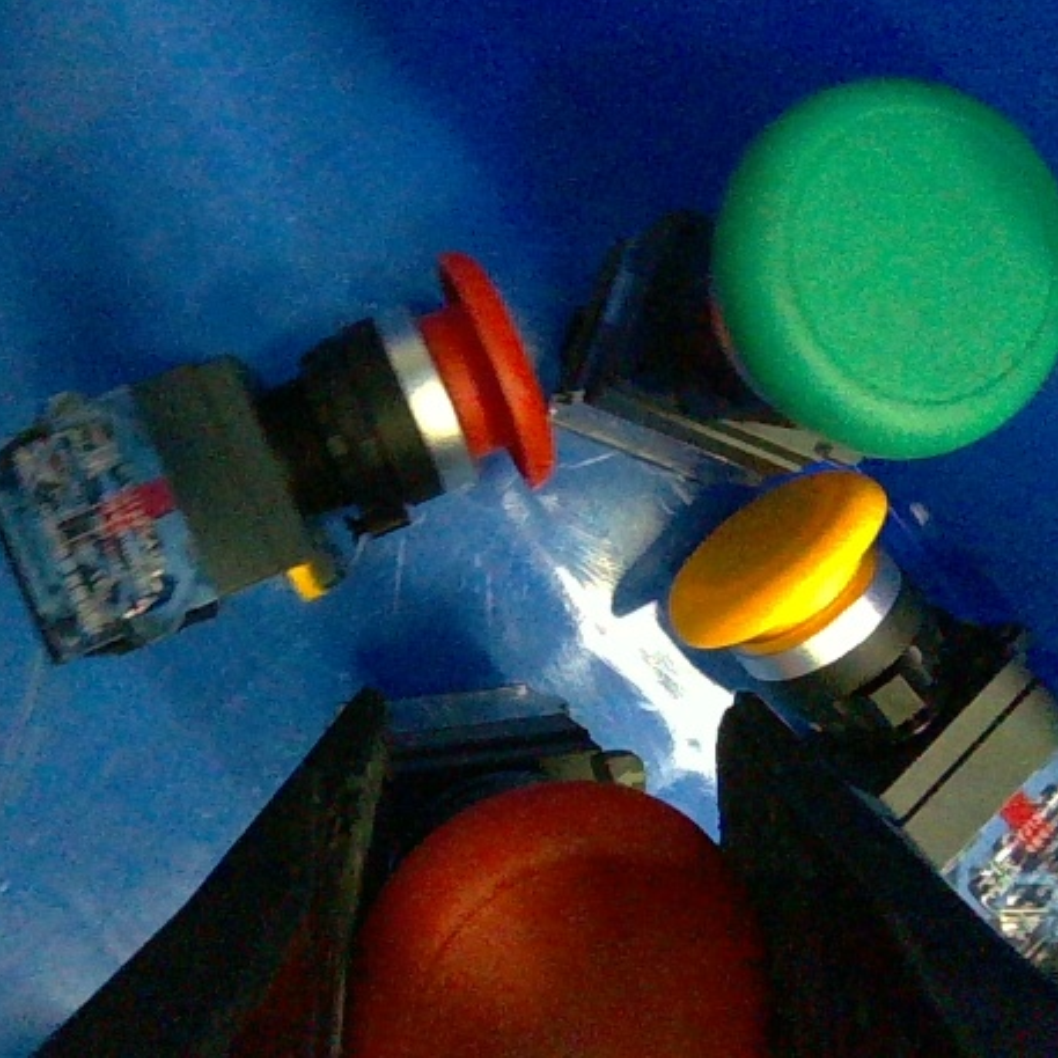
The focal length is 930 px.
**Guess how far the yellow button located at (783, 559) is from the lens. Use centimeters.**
13.3 cm

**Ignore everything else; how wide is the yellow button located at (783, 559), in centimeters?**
3.6 cm

